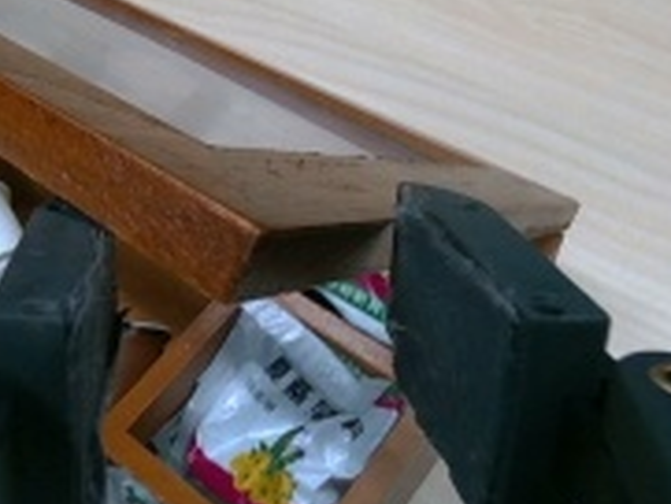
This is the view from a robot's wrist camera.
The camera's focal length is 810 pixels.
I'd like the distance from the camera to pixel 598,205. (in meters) ~0.329 meters
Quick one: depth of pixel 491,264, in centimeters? ~8.2 centimeters
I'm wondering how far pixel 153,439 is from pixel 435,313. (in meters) ~0.163 meters
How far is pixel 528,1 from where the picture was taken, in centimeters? ~40.0 centimeters
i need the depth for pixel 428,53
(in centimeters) ~37.8 centimeters
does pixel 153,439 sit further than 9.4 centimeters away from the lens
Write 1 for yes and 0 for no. 1
